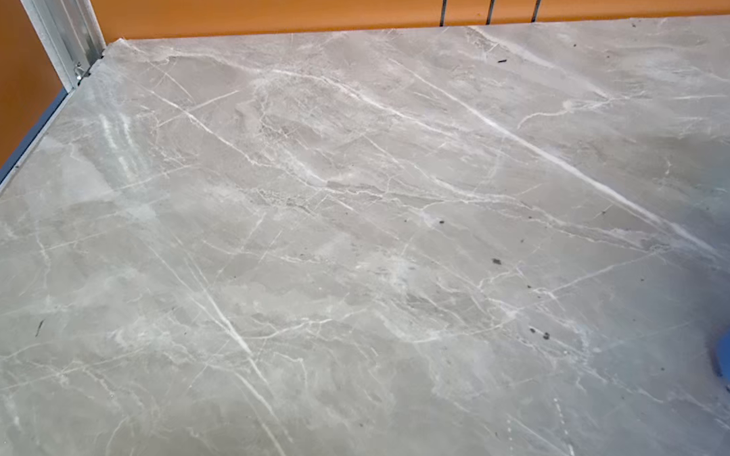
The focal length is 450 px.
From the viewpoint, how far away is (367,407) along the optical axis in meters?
0.18

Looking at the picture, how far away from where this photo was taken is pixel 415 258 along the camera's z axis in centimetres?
23.5

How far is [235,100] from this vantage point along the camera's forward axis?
33.5 centimetres

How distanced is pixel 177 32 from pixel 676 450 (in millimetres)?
465

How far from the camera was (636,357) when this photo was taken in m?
0.20

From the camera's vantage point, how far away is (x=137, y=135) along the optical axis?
12.12 inches

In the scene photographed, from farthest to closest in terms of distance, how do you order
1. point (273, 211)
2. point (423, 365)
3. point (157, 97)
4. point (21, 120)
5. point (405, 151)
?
1. point (21, 120)
2. point (157, 97)
3. point (405, 151)
4. point (273, 211)
5. point (423, 365)

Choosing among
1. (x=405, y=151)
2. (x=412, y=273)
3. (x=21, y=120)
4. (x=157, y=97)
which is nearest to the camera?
(x=412, y=273)

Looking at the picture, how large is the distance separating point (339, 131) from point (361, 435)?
0.626ft

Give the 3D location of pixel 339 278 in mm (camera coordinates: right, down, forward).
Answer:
(-14, 24, 225)

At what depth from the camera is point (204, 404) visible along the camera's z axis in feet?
0.58

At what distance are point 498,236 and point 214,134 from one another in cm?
19.3

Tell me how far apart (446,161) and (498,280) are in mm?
86

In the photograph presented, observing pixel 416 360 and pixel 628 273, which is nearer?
pixel 416 360

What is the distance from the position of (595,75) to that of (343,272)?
0.744 feet

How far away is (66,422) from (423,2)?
1.312 feet

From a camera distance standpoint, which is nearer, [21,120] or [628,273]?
[628,273]

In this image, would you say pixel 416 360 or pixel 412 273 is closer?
pixel 416 360

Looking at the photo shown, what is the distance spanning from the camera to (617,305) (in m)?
0.22

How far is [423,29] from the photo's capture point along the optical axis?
39.6 centimetres

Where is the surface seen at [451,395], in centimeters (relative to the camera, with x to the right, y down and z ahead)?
(3.4, 6.4, 18.6)

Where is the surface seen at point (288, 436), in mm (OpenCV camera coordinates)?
(-31, 78, 171)

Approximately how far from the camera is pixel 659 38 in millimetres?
374
